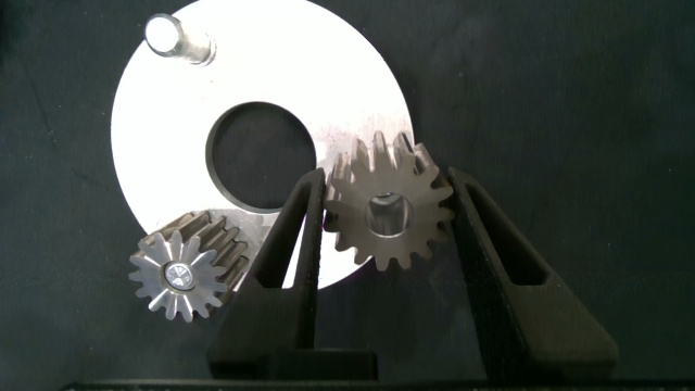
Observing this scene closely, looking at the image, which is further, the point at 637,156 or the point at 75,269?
the point at 75,269

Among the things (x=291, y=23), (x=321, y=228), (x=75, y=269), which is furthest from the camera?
(x=75, y=269)

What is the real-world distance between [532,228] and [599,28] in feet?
0.293

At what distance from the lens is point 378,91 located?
150 millimetres

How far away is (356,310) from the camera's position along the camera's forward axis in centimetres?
18.4

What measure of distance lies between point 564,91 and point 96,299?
25.4cm

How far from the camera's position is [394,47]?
15.0 cm

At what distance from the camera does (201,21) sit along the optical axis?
0.478 feet

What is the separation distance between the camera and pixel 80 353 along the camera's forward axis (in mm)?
199

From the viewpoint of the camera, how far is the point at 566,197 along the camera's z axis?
163mm

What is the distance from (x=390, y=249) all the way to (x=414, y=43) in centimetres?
9.1

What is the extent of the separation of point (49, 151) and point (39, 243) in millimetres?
51

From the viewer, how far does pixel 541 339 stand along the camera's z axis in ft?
0.213

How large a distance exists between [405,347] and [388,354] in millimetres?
10

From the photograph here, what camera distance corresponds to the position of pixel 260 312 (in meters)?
0.070

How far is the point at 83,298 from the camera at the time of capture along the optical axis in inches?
7.45

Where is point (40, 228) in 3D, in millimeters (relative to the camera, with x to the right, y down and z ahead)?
(-160, 17, 180)

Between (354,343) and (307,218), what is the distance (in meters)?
0.120

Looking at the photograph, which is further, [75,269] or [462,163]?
[75,269]

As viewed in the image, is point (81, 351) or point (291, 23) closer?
point (291, 23)

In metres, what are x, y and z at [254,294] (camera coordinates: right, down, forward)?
(-0.020, 0.021, 0.074)

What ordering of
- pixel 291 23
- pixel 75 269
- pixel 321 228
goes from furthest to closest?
pixel 75 269 → pixel 291 23 → pixel 321 228

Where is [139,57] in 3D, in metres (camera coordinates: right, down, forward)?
(-0.091, -0.060, 0.150)
